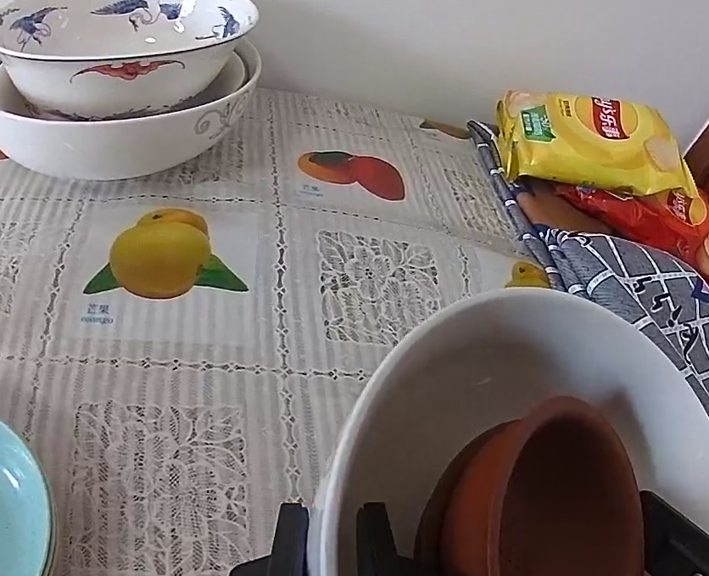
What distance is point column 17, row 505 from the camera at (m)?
0.159
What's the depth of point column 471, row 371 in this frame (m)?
0.123
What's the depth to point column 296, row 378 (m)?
0.257
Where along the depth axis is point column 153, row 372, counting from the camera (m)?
0.235
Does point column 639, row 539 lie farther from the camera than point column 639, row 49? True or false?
False
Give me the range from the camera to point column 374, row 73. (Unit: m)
0.471
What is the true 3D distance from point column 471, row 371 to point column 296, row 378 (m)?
0.148
